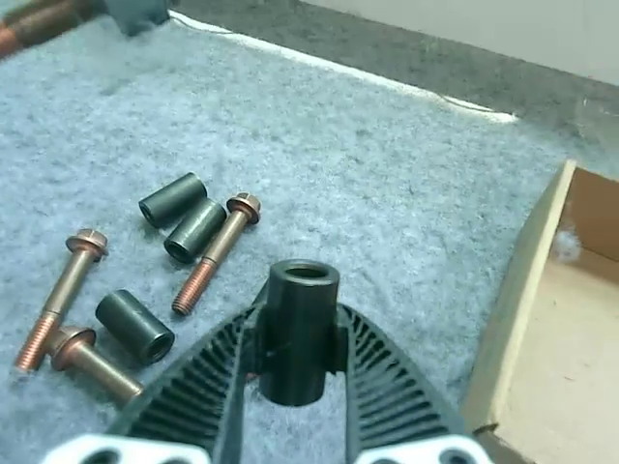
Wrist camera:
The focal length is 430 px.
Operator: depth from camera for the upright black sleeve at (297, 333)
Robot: roughly 11.1 cm
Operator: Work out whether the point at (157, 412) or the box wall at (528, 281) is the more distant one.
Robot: the box wall at (528, 281)
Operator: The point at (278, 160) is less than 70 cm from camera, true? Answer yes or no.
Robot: yes
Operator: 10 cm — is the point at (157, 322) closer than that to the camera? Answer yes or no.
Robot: no
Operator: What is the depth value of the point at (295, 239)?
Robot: roughly 24.6 cm
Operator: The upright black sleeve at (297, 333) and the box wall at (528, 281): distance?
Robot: roughly 10.8 cm
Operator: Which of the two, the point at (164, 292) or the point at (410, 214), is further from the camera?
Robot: the point at (410, 214)
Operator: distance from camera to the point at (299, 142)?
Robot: roughly 30.2 cm
